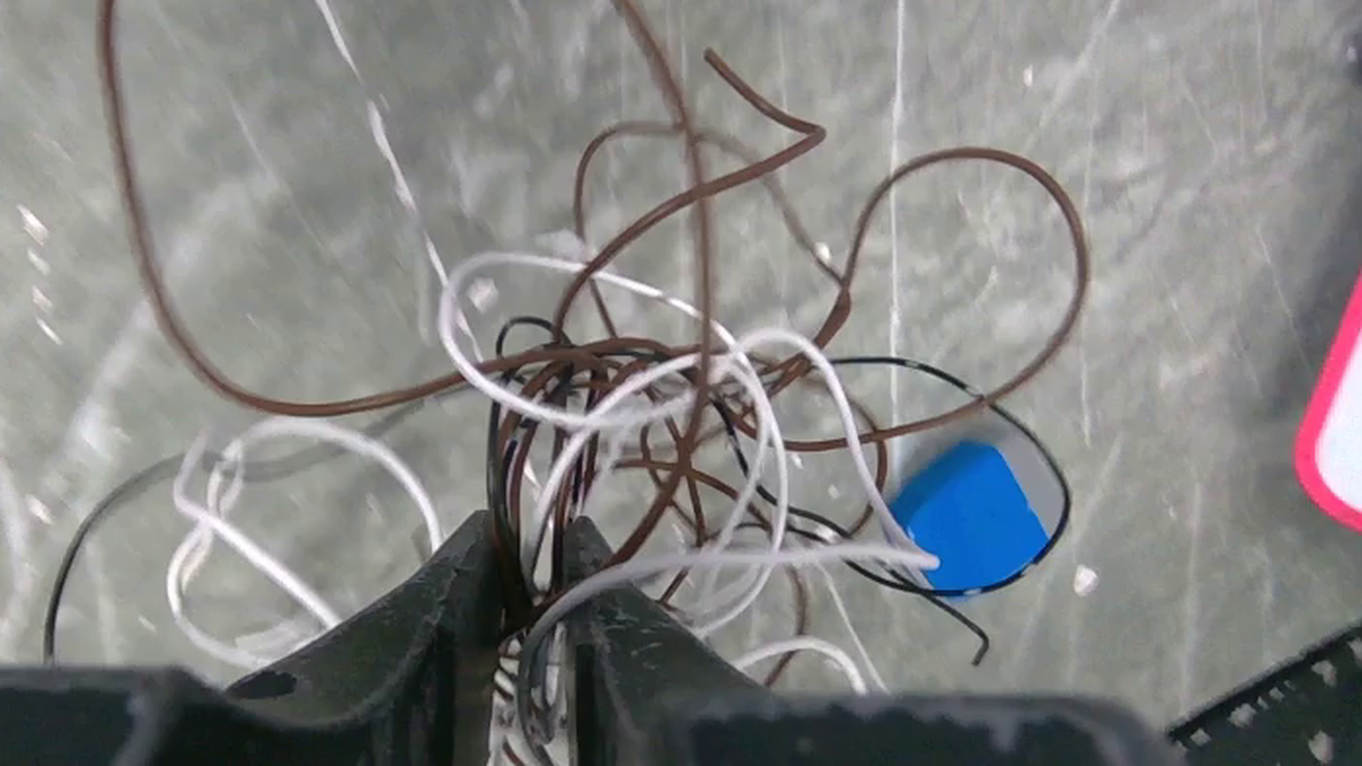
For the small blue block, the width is 3.9 centimetres.
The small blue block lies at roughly 27.5 centimetres from the camera.
